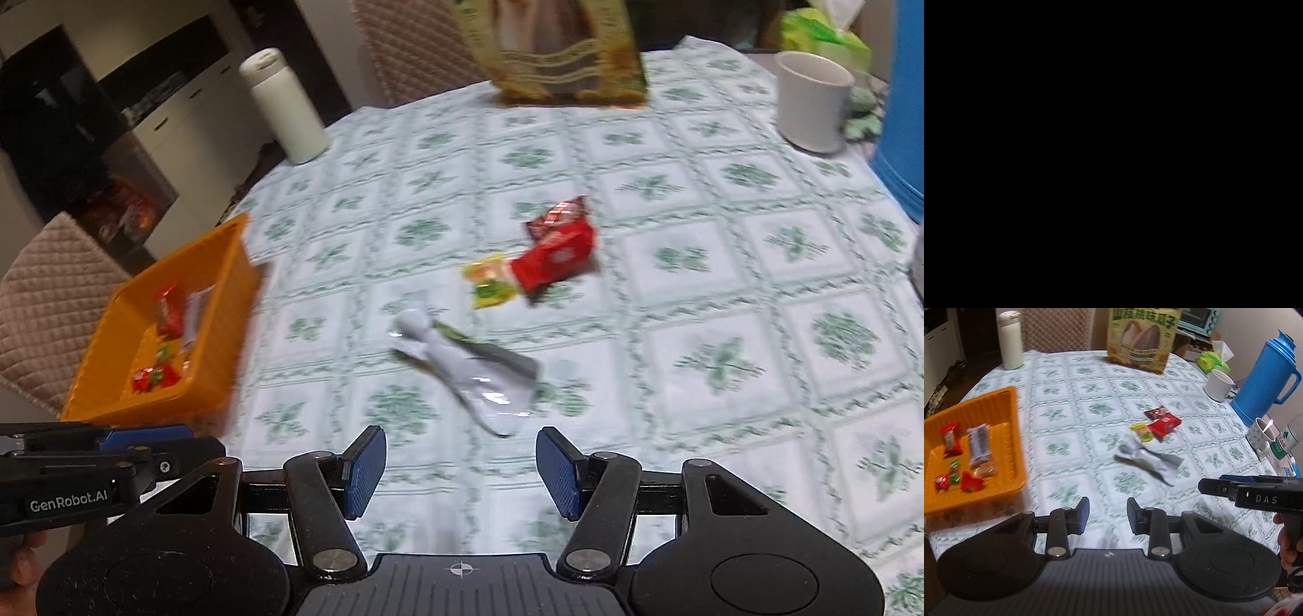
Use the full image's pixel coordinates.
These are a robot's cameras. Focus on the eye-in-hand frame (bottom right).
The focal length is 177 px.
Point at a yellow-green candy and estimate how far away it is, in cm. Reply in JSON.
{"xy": [1143, 431], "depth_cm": 32.8}
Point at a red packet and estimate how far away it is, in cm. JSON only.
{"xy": [1165, 424], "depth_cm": 32.9}
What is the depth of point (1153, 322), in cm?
36.3
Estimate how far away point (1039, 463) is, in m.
0.27
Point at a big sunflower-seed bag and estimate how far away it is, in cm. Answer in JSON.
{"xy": [1142, 338], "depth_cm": 41.2}
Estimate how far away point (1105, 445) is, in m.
0.31
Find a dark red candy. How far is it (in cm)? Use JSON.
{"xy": [1157, 412], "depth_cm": 36.3}
